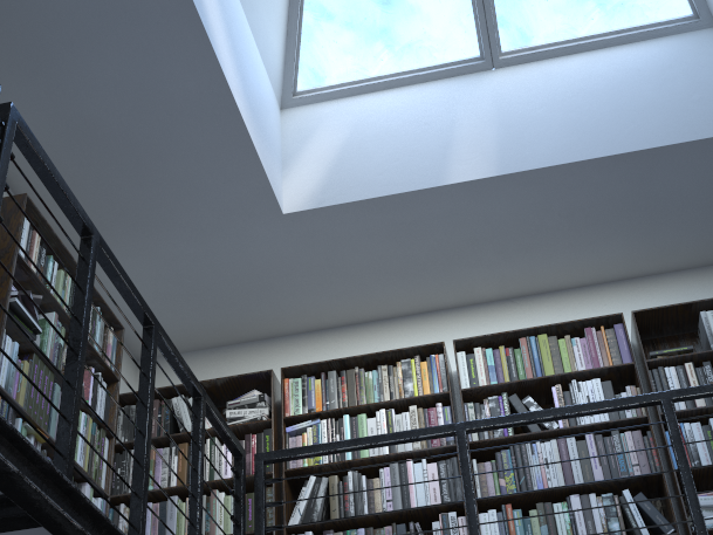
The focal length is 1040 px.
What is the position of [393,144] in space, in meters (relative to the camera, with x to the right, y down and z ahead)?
(0.18, -0.60, 5.07)

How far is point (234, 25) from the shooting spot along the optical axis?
4.59 metres

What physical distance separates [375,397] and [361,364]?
239 mm

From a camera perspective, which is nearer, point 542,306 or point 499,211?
point 499,211

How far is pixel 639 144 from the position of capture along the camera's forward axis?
4.76 metres

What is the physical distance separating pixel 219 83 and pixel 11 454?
223 cm

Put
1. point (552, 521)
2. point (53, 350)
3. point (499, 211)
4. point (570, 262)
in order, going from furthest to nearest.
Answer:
1. point (570, 262)
2. point (499, 211)
3. point (552, 521)
4. point (53, 350)

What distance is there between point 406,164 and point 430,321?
107cm

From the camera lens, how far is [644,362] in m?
4.97

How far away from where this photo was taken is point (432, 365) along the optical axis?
17.1 feet

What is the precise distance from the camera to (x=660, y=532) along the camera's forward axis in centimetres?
453

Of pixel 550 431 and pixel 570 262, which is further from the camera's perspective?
pixel 570 262

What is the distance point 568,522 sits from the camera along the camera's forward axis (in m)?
4.61

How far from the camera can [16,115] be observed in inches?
106

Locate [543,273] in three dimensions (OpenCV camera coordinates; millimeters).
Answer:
(993, 31, 5485)

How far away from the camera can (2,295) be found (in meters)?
3.87

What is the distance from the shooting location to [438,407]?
5.07m

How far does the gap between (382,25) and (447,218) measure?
1.03 m

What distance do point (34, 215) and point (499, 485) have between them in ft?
7.81

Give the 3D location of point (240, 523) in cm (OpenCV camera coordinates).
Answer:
(-46, 102, 413)

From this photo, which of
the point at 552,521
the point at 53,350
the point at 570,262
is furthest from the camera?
the point at 570,262

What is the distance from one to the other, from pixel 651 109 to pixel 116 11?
2493mm
